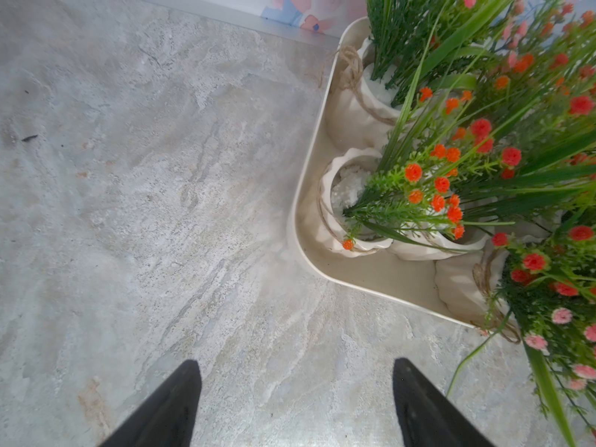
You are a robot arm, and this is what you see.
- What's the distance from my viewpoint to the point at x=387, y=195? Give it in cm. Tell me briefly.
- Maybe 18.4 cm.
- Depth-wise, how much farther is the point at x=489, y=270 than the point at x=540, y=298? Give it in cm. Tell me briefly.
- About 4.4 cm further away.
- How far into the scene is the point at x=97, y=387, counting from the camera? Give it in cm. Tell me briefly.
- 21.6 cm, roughly.
